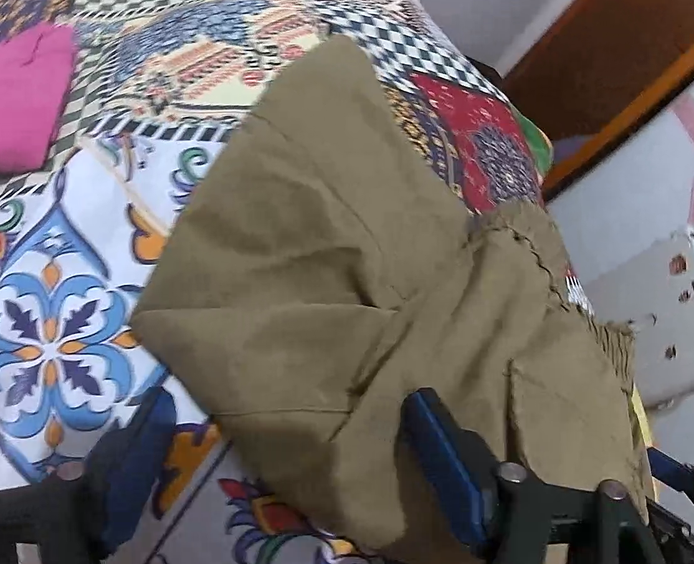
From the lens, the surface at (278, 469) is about 4.0 in away.
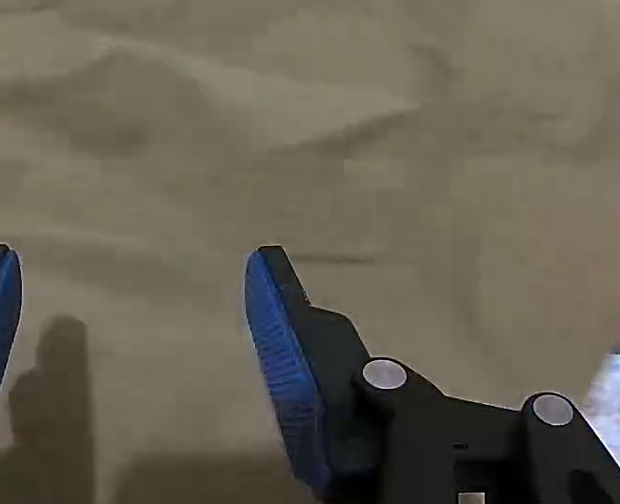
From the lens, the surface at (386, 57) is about 7.7 in away.
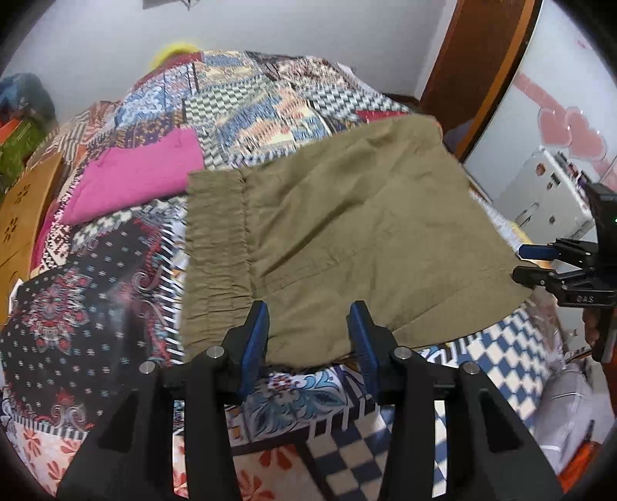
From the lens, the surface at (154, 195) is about 10.1 in away.
